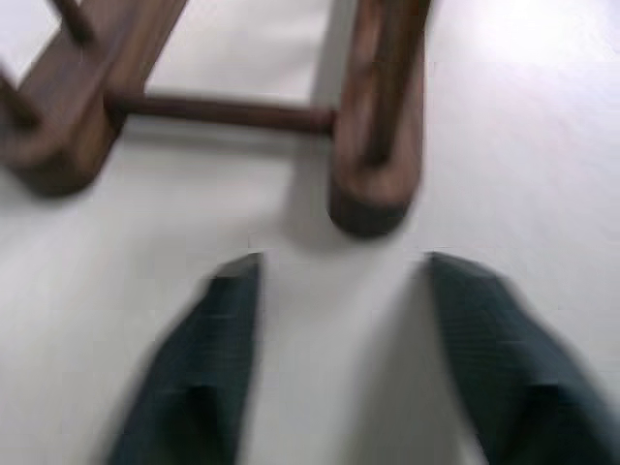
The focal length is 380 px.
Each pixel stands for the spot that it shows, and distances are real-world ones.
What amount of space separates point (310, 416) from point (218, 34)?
142 mm

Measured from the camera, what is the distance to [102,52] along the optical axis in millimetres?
122

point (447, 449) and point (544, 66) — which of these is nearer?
point (447, 449)

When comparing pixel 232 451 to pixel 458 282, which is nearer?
pixel 232 451

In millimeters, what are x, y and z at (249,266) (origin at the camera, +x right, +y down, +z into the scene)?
(-15, 8, 95)

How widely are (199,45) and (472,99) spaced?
10.5 centimetres

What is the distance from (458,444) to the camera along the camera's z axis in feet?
0.272

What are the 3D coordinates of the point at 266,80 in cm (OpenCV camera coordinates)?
(-1.6, -5.5, 13.7)

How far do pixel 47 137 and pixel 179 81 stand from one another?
2.02 inches

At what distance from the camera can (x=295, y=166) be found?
0.392ft

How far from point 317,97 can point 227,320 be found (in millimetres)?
89

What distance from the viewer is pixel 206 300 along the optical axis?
77 mm

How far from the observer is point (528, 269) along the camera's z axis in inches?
4.13

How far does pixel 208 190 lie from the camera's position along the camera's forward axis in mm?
115

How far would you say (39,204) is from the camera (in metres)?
0.115

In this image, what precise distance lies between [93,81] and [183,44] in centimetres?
4.7

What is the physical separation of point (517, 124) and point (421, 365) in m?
0.090

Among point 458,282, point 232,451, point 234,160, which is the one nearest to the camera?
point 232,451

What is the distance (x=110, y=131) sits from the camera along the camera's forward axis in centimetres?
12.3

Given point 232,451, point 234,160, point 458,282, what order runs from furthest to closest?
1. point 234,160
2. point 458,282
3. point 232,451

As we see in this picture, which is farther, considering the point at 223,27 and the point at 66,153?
the point at 223,27

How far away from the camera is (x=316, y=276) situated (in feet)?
0.341

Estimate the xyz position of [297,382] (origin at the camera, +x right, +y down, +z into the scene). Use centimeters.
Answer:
(-0.3, 3.5, 9.1)
